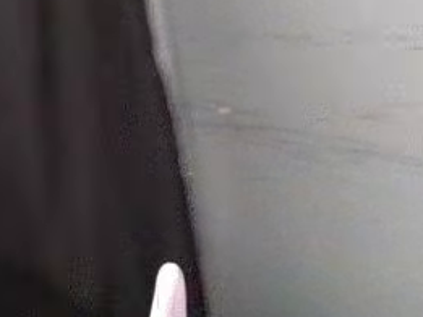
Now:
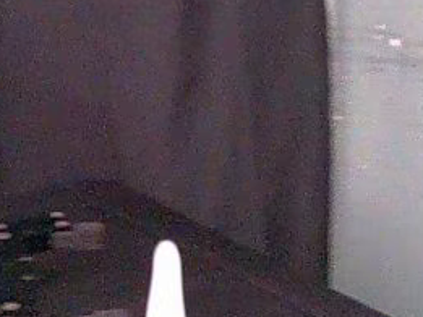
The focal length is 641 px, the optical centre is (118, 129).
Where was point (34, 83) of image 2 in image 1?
out of view
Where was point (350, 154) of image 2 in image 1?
[206, 204]
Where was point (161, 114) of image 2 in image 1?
[32, 194]
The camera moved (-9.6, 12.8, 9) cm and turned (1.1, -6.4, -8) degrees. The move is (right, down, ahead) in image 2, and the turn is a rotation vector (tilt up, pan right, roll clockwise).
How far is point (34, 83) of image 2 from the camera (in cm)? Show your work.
Same point in image 1: out of view, so can't triangulate
Depth by eye ≈ 84.7 cm
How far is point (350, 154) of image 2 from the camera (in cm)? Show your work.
Same point in image 1: (206, 204)
Lens distortion: small
Corrected for the turn = (206, 204) rotated by (-1.1, 6.4, 8) degrees = (268, 235)
Shift in x = 268 − 350 = -82 px
Pixels from centre = 268 − 118 = 150 px
Depth = (focal length × move right − pixels from centre × move ahead) ÷ shift = (641 × (-9.6) − 150 × 9) ÷ (-82) = (-6153.6 − 1350) ÷ (-82) = -7503.6 ÷ (-82) = 91.5 cm
